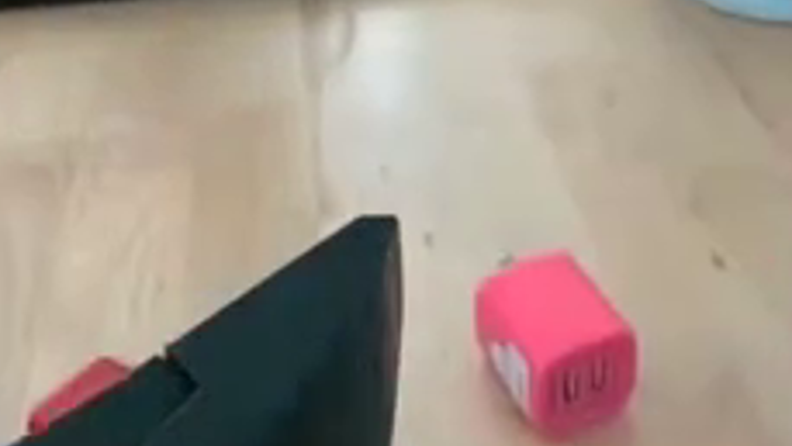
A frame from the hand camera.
Considering only width, is the pink block near (555, 340) too wide to pass between fingers opened to 52 mm? Answer: No
Picture the camera frozen in place: which way must the pink block near (555, 340) move to reach the horizontal centre of the image? Answer: Left
